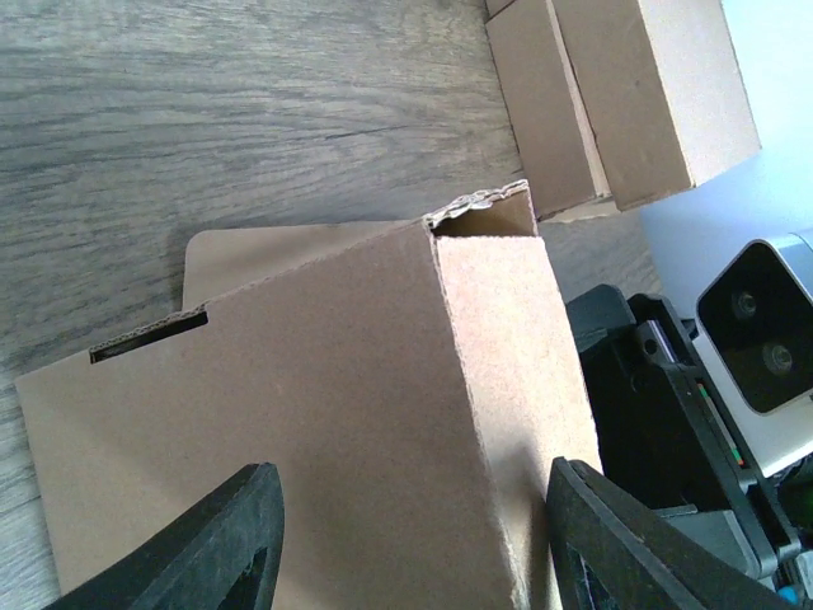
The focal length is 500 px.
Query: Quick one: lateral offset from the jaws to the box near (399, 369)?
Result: Something like 0.3 cm to the left.
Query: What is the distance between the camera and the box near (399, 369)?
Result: The depth is 8.6 cm.
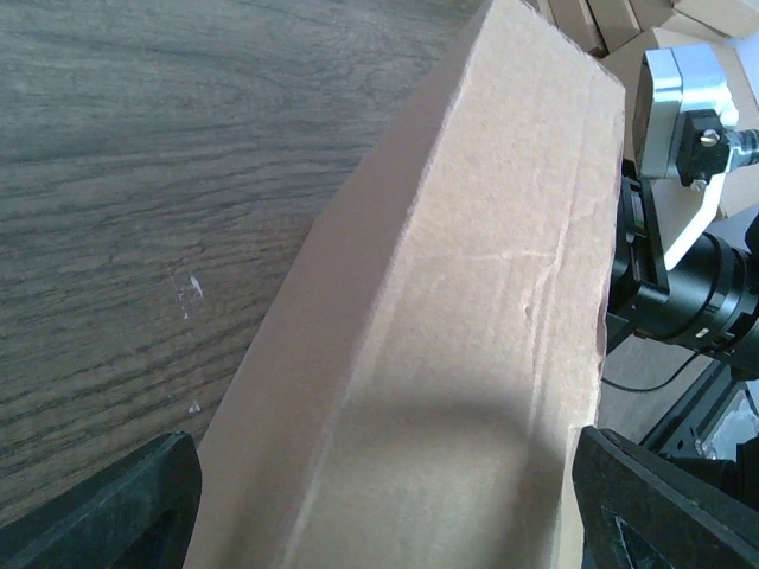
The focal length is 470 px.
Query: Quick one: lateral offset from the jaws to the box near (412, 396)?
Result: Something like 0.5 cm to the right.
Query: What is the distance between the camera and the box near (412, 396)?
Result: The depth is 9.1 cm.
